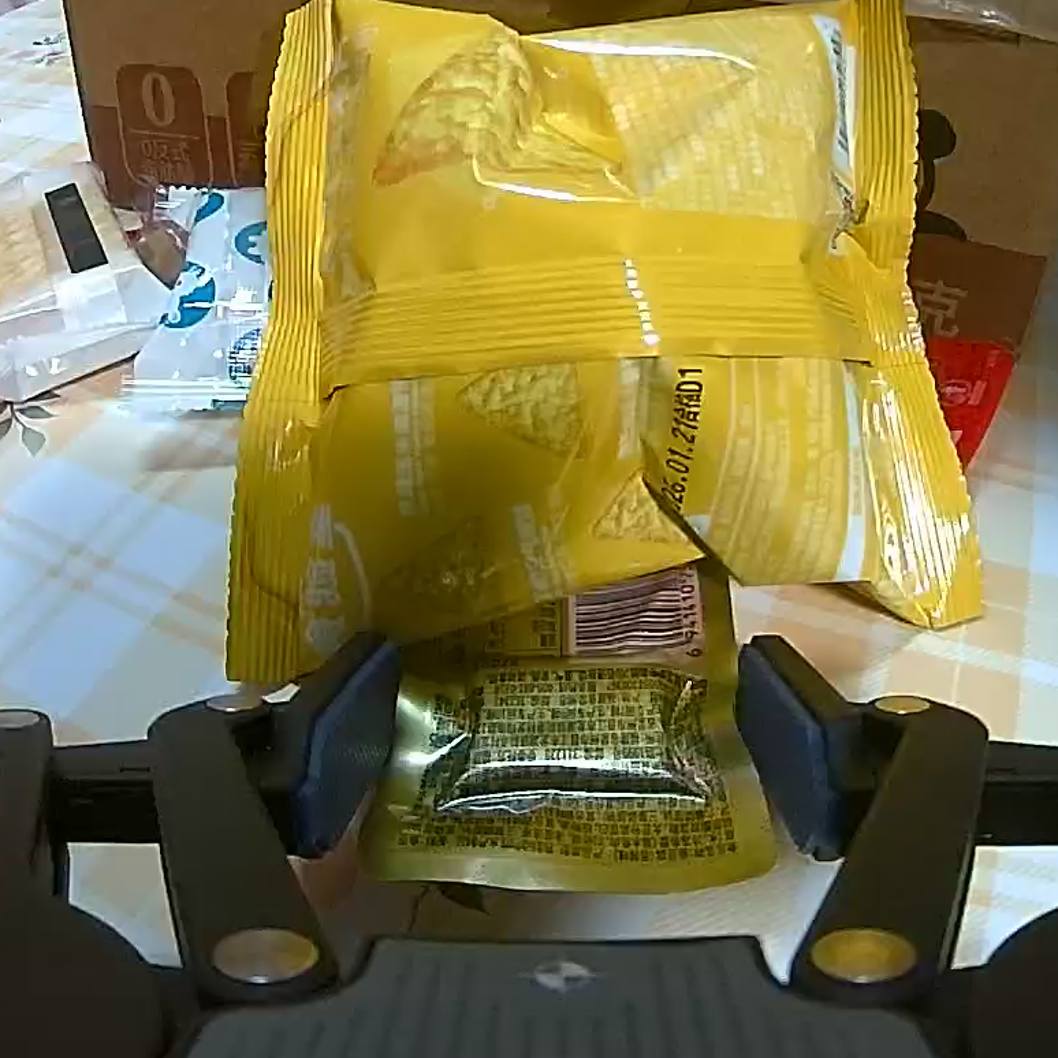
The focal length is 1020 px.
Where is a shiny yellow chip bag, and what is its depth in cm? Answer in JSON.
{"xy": [585, 276], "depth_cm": 13.8}
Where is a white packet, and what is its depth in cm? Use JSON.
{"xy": [62, 295], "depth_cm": 22.7}
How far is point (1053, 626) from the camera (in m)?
0.175
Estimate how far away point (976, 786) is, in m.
0.076
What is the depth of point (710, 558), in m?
0.136
